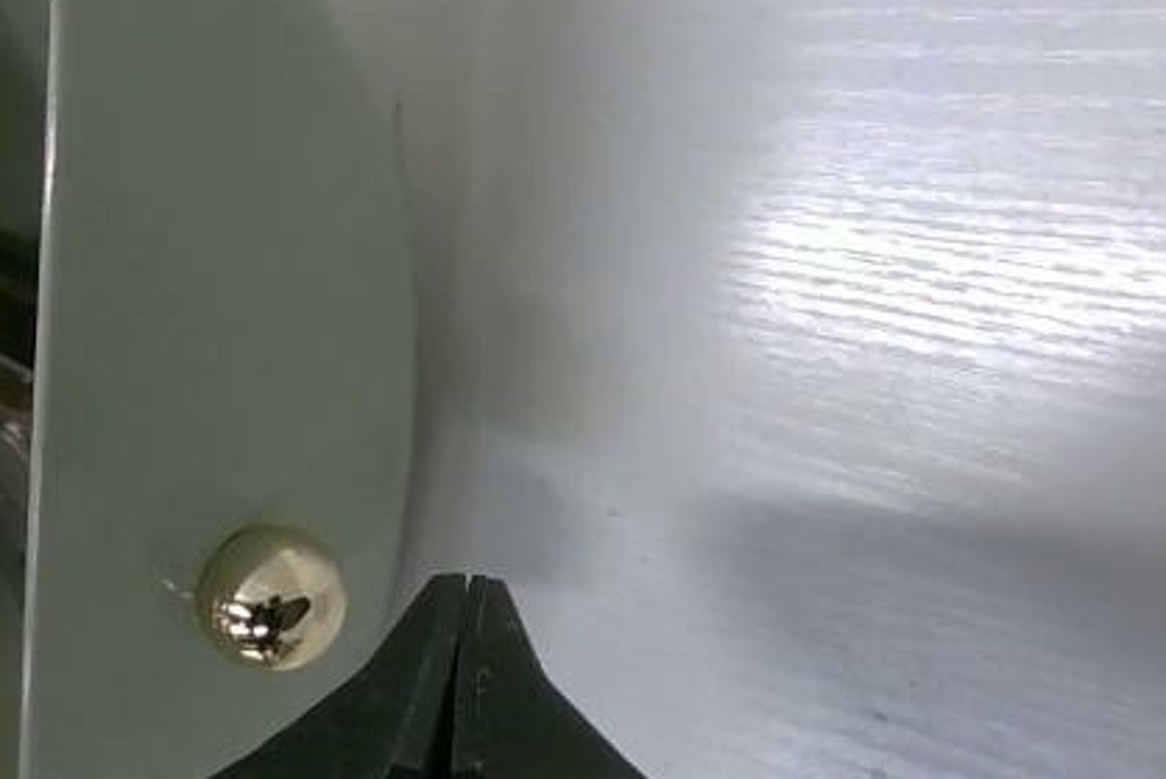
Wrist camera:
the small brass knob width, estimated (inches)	0.9
